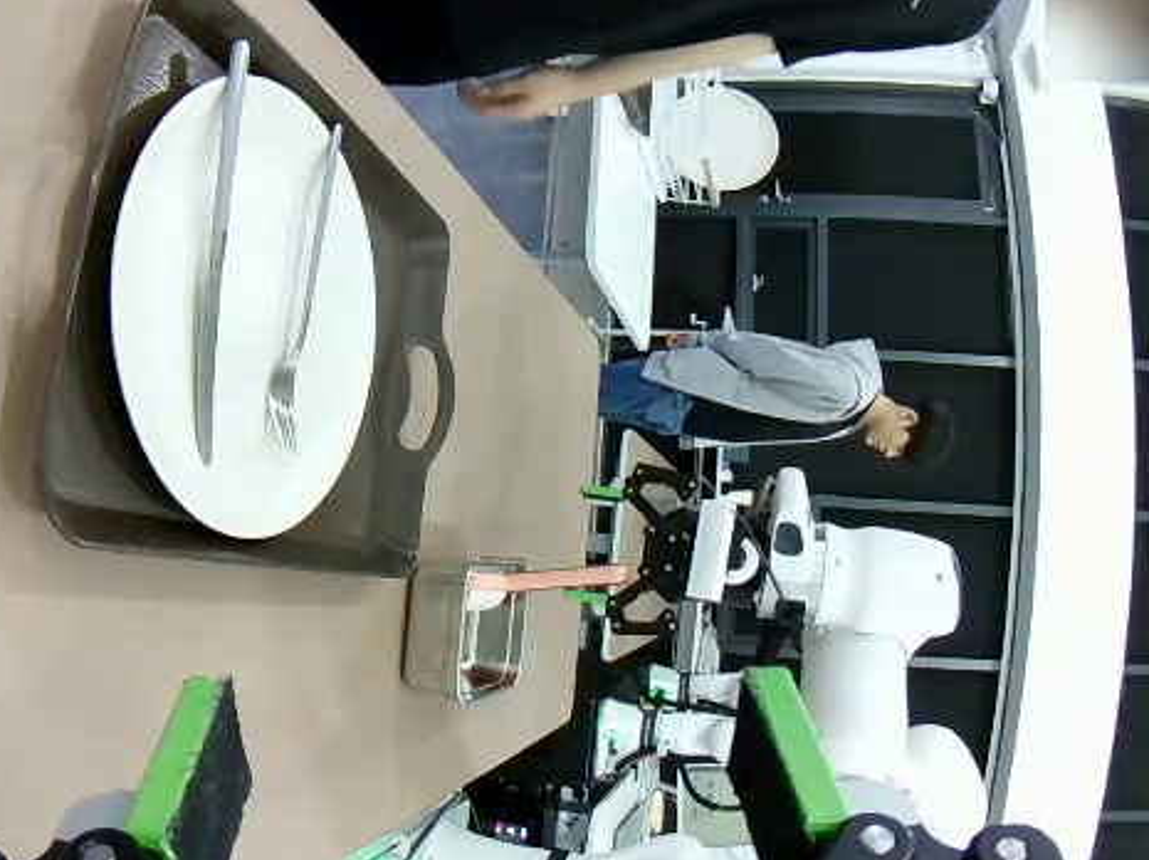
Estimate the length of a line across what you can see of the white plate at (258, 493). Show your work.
Real size ~ 23.8 cm
Edge pixels: (243, 105), (243, 537)
Size in pixels = 537 - 105 = 432 px
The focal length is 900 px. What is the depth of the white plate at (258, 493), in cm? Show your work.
Depth = focal length * real size / size in pixels = 900 * 23.8 / 432 = 49.6 cm
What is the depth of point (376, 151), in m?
0.588
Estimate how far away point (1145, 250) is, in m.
3.446
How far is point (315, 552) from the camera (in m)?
0.571
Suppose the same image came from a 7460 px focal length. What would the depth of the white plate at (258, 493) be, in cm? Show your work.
Depth = focal length * real size / size in pixels = 7460 * 23.8 / 432 = 411.0 cm
